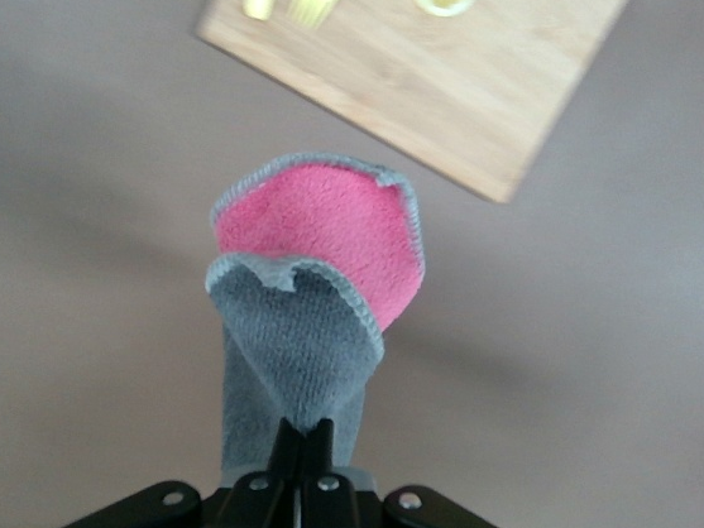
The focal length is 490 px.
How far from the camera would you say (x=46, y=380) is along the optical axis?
46.1cm

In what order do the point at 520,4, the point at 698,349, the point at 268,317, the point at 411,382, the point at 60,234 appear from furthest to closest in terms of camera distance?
the point at 698,349 → the point at 411,382 → the point at 520,4 → the point at 60,234 → the point at 268,317

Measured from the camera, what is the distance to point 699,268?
2.055 feet

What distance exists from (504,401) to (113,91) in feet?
1.780

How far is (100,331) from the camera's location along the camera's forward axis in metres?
0.460

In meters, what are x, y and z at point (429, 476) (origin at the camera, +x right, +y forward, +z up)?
(0.099, 0.623, -0.274)

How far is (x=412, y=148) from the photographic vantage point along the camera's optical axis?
18.72 inches

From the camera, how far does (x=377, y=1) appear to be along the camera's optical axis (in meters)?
0.419

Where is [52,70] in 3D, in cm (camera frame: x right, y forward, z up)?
(-23.9, 38.6, 15.5)

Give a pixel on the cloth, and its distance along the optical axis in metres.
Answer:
(314, 269), 0.142 metres

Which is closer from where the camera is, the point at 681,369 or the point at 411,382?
the point at 411,382

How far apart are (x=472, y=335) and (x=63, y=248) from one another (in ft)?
1.415

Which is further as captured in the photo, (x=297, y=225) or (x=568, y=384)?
(x=568, y=384)

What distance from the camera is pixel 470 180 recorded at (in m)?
0.503

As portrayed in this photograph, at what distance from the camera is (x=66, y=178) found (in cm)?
41.2

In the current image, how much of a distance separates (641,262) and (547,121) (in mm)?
230

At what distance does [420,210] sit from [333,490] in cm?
41.1

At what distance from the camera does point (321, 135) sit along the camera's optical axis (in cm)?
45.7
